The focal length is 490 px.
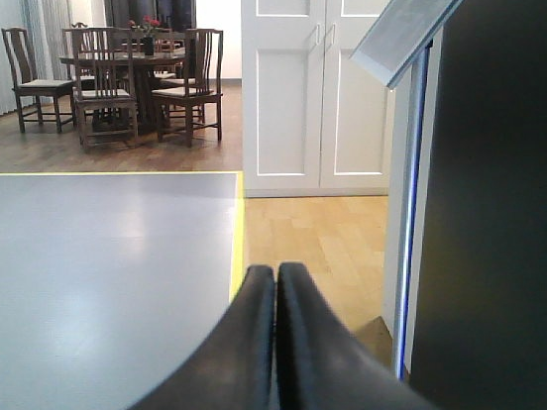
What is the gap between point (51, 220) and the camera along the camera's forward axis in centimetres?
265.7

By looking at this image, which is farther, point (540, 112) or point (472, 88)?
point (472, 88)

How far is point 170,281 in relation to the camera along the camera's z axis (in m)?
2.024

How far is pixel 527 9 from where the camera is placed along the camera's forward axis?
74.3cm

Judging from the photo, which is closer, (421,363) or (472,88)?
(472,88)

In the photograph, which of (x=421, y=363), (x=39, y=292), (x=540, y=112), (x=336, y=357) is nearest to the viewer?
(x=336, y=357)

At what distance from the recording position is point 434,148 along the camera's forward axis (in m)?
1.136

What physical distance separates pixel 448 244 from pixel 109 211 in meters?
2.120

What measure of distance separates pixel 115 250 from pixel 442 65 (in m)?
1.755

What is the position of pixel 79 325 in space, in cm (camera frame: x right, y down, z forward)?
(-69.4, 42.9, 177.8)

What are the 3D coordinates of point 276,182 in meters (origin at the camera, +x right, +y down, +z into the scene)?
(0.016, -0.135, 2.932)

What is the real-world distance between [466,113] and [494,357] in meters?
0.460

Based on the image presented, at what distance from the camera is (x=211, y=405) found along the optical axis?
6.2cm

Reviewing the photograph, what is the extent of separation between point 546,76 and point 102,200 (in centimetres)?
262.5

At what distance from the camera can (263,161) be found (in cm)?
290.0

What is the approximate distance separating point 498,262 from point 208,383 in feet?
2.933

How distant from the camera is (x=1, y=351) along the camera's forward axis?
5.453 feet

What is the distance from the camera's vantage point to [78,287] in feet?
6.626

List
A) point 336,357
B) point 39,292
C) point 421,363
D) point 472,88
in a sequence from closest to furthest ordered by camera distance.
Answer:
point 336,357 < point 472,88 < point 421,363 < point 39,292

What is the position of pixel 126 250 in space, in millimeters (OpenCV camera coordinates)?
(-695, 211, 2306)

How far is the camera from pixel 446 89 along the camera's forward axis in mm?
1059

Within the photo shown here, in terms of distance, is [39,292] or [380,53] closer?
[380,53]

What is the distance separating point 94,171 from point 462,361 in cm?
299.8
